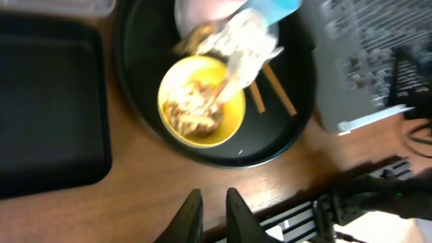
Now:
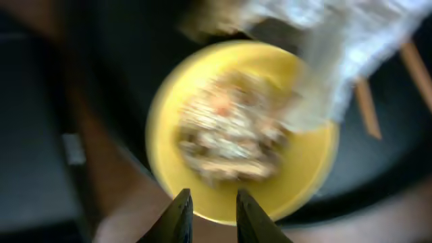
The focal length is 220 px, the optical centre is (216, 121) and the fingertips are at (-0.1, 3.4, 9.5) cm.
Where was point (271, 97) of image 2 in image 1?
[213, 90]
